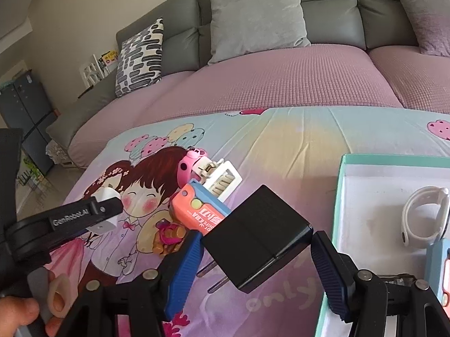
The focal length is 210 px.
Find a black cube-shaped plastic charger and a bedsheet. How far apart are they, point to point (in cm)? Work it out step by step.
Black cube-shaped plastic charger: pixel (263, 233), depth ≈ 10.4 cm
Bedsheet: pixel (227, 335), depth ≈ 14.1 cm
Difference in the image plane ≈ 10.8 cm
Depth difference = 14.1 − 10.4 = 3.7 cm
Total distance = √(difference in the image plane² + depth difference²) = √(10.8² + 3.7²) = 11.4 cm
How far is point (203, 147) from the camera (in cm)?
32.6
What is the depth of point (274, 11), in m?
0.593
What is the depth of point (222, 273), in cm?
18.4
